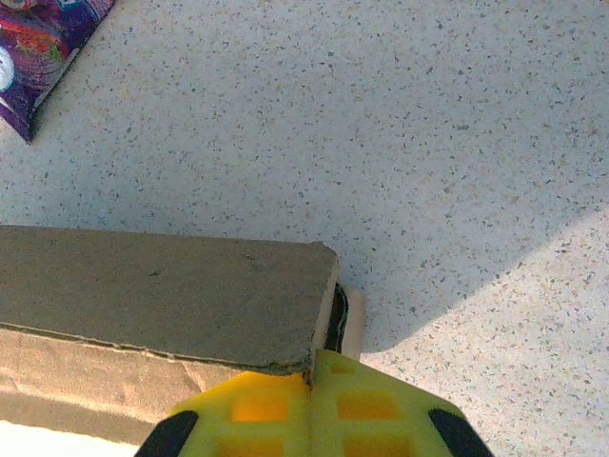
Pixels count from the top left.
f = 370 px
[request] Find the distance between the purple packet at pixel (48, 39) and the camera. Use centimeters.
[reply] About 29.1 cm.
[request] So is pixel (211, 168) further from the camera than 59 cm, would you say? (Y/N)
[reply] N
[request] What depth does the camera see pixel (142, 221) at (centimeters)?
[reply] Roughly 29.4 cm.
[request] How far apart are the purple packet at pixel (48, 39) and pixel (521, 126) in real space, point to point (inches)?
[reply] Around 14.1 in.
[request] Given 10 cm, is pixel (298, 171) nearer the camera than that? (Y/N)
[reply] N
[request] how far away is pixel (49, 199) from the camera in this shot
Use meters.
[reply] 0.312 m, roughly.
